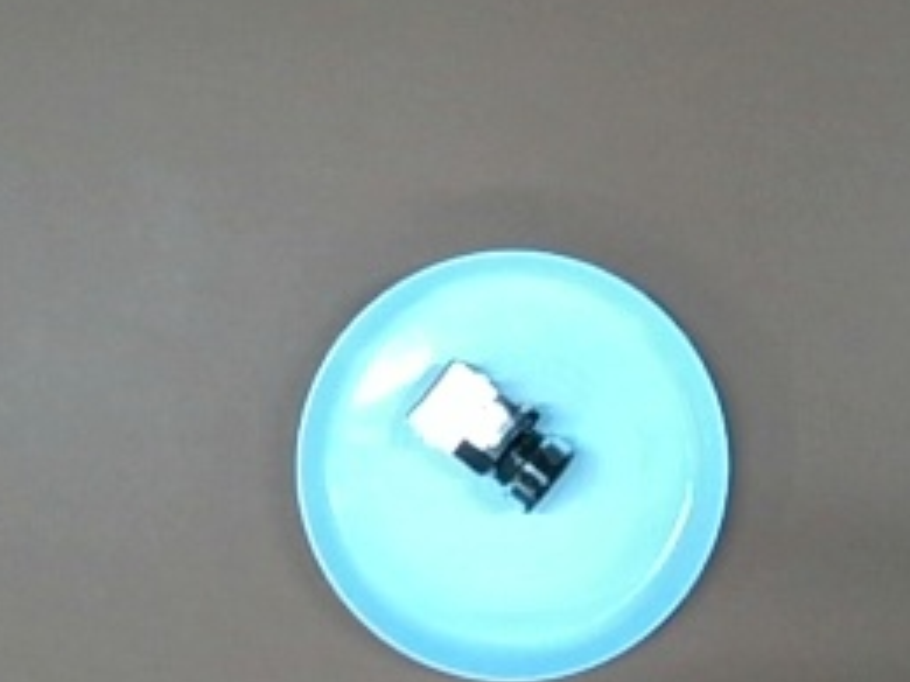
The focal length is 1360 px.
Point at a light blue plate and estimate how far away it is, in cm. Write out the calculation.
Position in the image: (484, 589)
Opposite edges: (299, 466), (729, 466)
Apparent span = 729 − 299 = 430 px
Physical span ≈ 18.6 cm
Distance = focal length × physical span / apparent span = 1360 × 18.6 / 430 = 58.8 cm
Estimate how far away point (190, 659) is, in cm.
61.0
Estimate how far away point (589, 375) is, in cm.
59.2
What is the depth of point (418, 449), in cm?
59.7
